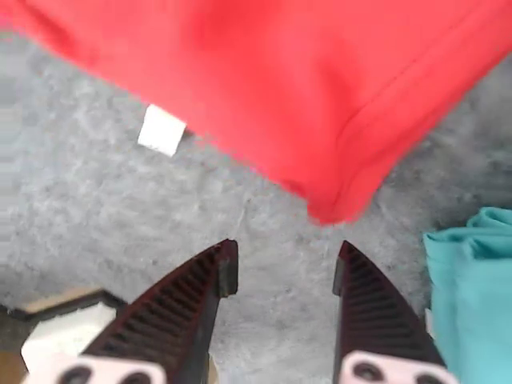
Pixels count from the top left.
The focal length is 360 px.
The z-distance from the camera to the white tag seen at 162,130 is 5.8 in.
The width of the white tag seen at 162,130 is 0.6 in.
